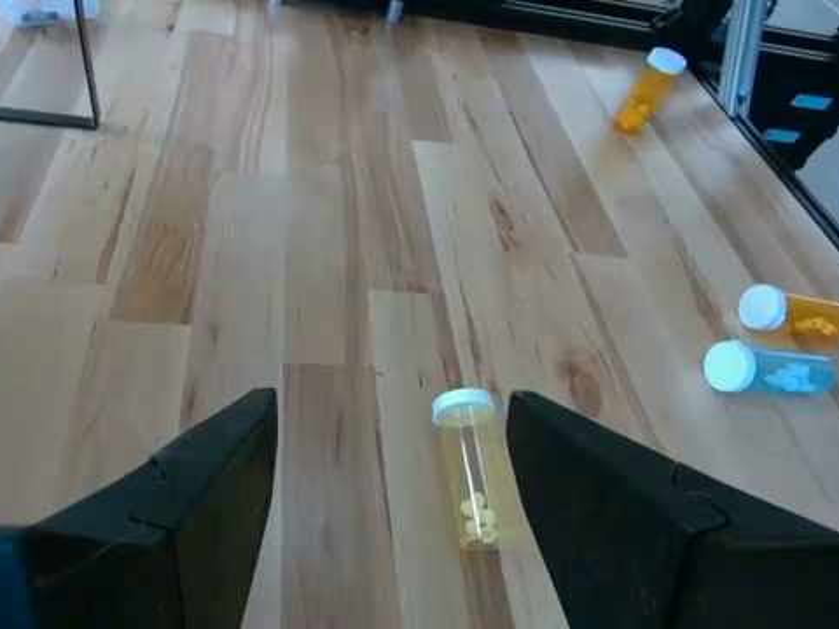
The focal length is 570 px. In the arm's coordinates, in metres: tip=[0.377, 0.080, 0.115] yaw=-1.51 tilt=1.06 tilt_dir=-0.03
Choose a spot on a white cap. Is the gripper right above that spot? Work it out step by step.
White cap: at (761, 311)
Spot straight below the gripper: (325, 596)
Offset right in the picture ≈ 0.250 m
Offset up in the picture ≈ 0.158 m
Picture right, in the arm's axes = (cos(yaw), sin(yaw)) = (cos(-1.51), sin(-1.51)) = (0.061, -0.998)
Picture up, in the arm's axes = (-sin(yaw), cos(yaw)) = (0.998, 0.061)
Move = offset right * picture right + offset up * picture up = 0.250 * (0.061, -0.998) + 0.158 * (0.998, 0.061) = (0.173, -0.240) m
Goal = tip + move = (0.377, 0.080) + (0.173, -0.240) = (0.550, -0.160) m
Length of the move = sqrt(0.173^2 + (-0.240)^2) = 0.296 m
Lined up (within 0.02 m)? 0.296 >= 0.02, so no
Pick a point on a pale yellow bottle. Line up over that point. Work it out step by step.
Pale yellow bottle: at (485, 507)
Spot straight below the gripper: (325, 596)
Offset right in the picture ≈ 0.065 m
Offset up in the picture ≈ 0.036 m
Picture right, in the arm's axes = (cos(yaw), sin(yaw)) = (cos(-1.51), sin(-1.51)) = (0.061, -0.998)
Picture up, in the arm's axes = (-sin(yaw), cos(yaw)) = (0.998, 0.061)
Move = offset right * picture right + offset up * picture up = 0.065 * (0.061, -0.998) + 0.036 * (0.998, 0.061) = (0.040, -0.063) m
Goal = tip + move = (0.377, 0.080) + (0.040, -0.063) = (0.417, 0.017) m
Length of the move = sqrt(0.040^2 + (-0.063)^2) = 0.075 m
Lined up already (within 0.02 m)? 0.075 >= 0.02, so no
